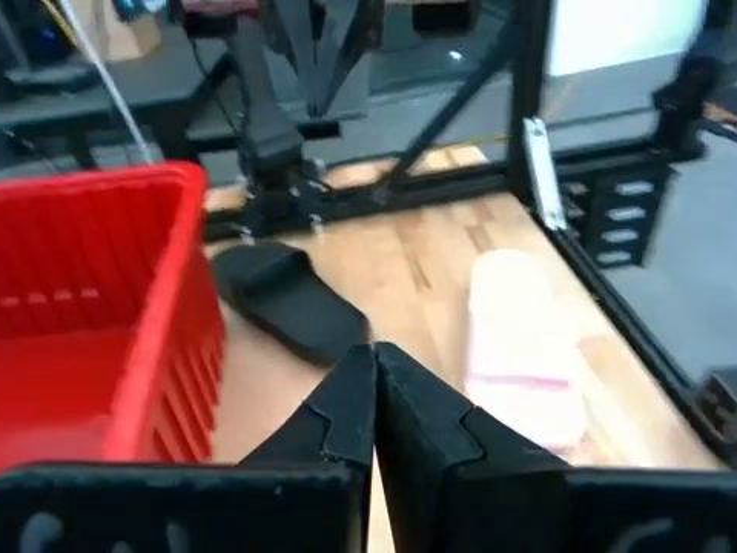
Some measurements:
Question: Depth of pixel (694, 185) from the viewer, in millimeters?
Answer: Looks like 2386 mm.

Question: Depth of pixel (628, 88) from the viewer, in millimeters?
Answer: Looks like 3390 mm.

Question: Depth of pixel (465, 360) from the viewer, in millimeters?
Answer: Looks like 494 mm.

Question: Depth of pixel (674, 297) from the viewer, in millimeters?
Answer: Looks like 1835 mm.

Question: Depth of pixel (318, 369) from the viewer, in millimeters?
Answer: Looks like 543 mm.

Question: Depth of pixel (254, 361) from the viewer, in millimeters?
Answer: Looks like 560 mm.

